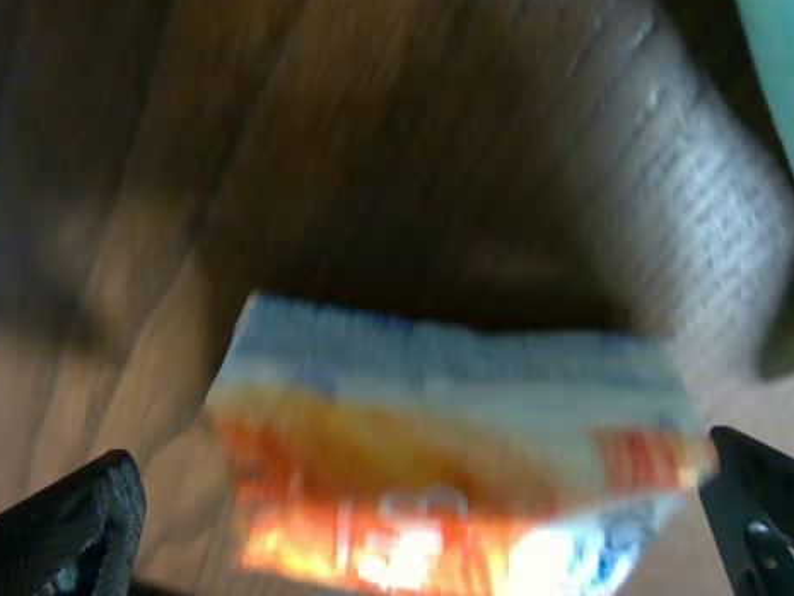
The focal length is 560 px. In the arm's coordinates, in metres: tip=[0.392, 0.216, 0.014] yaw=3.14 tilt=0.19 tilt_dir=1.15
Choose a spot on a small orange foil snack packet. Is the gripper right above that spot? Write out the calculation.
Small orange foil snack packet: at (431, 427)
Spot straight below the gripper: (407, 489)
Gap right in the image ≈ 0.004 m
Gap up in the image ≈ 0.017 m
Image right, in the arm's axes = (cos(yaw), sin(yaw)) = (cos(3.14), sin(3.14)) = (-1.000, 0.002)
Image up, in the arm's axes = (-sin(yaw), cos(yaw)) = (-0.002, -1.000)
Move = gap right × image right + gap up × image up = 0.004 × (-1.000, 0.002) + 0.017 × (-0.002, -1.000) = (-0.004, -0.017) m
Target = tip + move = (0.392, 0.216) + (-0.004, -0.017) = (0.388, 0.199) m
Distance to move = √((-0.004)² + (-0.017)²) = 0.017 m
Lined up (within 0.02 m)? 0.017 < 0.02, so yes
